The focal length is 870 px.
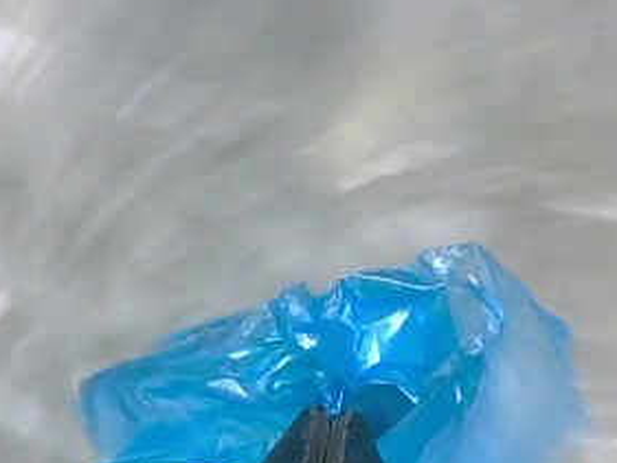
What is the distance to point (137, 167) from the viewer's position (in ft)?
1.046

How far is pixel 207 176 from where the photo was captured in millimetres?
321

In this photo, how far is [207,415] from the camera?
6.11 inches

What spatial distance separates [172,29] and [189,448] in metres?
0.201

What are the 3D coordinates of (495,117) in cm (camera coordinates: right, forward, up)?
(7.1, 33.3, 4.3)

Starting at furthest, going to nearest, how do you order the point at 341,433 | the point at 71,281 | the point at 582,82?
the point at 582,82 → the point at 71,281 → the point at 341,433

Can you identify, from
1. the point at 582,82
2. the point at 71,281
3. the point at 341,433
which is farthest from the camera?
the point at 582,82

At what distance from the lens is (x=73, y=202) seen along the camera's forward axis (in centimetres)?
31.6

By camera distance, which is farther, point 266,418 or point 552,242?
point 552,242

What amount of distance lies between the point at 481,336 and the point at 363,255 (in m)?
0.175

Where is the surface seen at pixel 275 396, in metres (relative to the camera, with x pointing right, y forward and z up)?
(-0.006, 0.151, -0.029)

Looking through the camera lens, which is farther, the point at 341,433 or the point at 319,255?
the point at 319,255

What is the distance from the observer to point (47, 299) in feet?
1.031

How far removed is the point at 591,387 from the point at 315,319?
221 mm

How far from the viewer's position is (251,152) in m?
0.323

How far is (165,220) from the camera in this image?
319mm

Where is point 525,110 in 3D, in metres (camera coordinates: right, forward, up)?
(0.084, 0.334, 0.046)

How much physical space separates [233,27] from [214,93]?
0.025 metres

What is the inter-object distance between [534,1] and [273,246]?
137mm

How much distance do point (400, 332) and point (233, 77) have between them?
0.192 metres

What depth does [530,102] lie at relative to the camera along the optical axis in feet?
1.096

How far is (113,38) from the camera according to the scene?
31.9 centimetres

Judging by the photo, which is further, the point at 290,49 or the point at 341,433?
the point at 290,49
